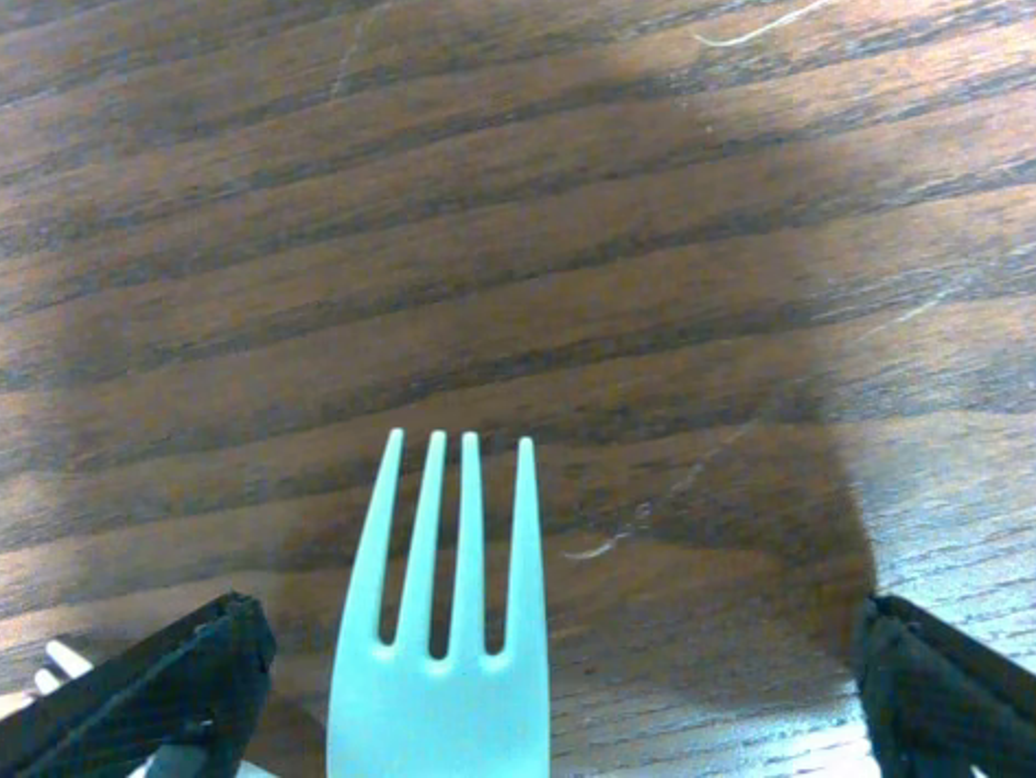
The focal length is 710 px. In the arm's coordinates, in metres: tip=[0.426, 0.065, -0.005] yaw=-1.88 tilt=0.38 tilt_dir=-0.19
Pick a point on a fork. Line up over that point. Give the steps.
Fork: at (432, 715)
Where the gripper would land: (548, 626)
Offset right in the picture ≈ -0.015 m
Offset up in the picture ≈ -0.010 m
Picture right, in the arm's axes = (cos(yaw), sin(yaw)) = (cos(-1.88), sin(-1.88)) = (-0.304, -0.953)
Picture up, in the arm's axes = (-sin(yaw), cos(yaw)) = (0.953, -0.304)
Move = offset right × picture right + offset up × picture up = -0.015 × (-0.304, -0.953) + (-0.010) × (0.953, -0.304) = (-0.005, 0.017) m
New position = tip + move = (0.426, 0.065) + (-0.005, 0.017) = (0.421, 0.082) m
Length of the move = √((-0.005)² + 0.017²) = 0.018 m
Lined up before the move (within 0.02 m)? 0.018 < 0.02, so yes
